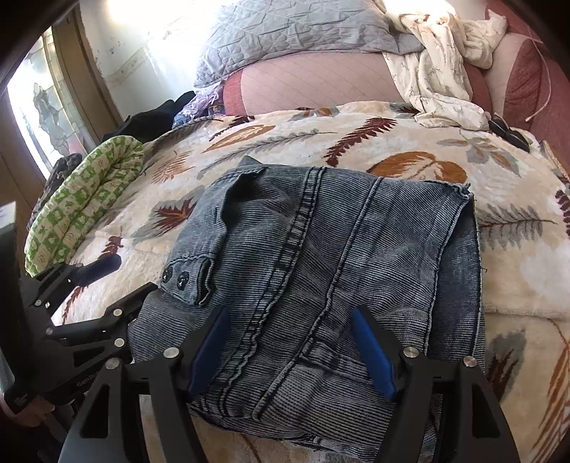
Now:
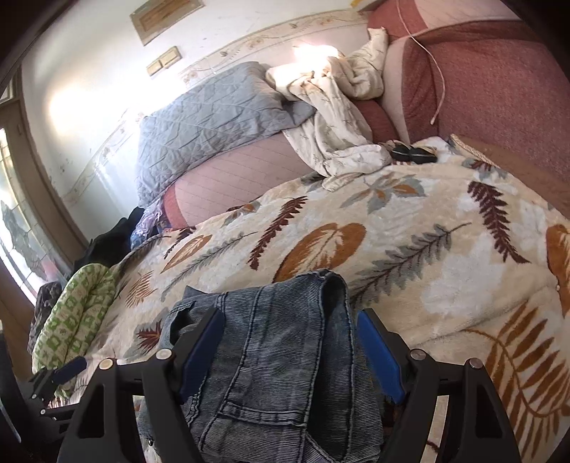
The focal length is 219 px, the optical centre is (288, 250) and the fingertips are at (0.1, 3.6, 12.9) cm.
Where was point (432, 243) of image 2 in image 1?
[527, 221]
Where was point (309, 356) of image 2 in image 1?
[426, 292]
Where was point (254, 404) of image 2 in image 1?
[351, 351]
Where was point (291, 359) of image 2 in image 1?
[405, 290]
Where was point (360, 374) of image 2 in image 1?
[481, 330]
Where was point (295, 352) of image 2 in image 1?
[412, 281]
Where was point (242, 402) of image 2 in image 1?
[336, 346]
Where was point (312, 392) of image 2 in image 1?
[428, 340]
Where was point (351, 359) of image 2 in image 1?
[478, 306]
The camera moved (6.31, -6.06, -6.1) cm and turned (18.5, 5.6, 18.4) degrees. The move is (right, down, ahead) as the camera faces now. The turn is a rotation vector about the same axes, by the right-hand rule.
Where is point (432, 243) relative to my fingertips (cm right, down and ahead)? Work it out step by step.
Same point in image 1: (527, 221)
Lens distortion: too large to triangulate
Depth by eye ≈ 24.0 cm
Right of the camera ≈ 18.6 cm
Down from the camera ≈ -1.0 cm
From the fingertips = (right, down, depth) - fingertips = (18.6, -1.0, 24.0) - (0.1, 3.6, 12.9) = (18.5, -4.6, 11.1) cm
Would the fingertips close on that exact spot? no
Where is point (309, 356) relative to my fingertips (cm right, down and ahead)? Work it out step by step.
Same point in image 1: (426, 292)
Lens distortion: too large to triangulate
Depth by eye ≈ 16.9 cm
Right of the camera ≈ 1.8 cm
Down from the camera ≈ 8.9 cm
From the fingertips = (right, down, depth) - fingertips = (1.8, 8.9, 16.9) - (0.1, 3.6, 12.9) = (1.7, 5.3, 4.0) cm
Would the fingertips close on that exact spot? no
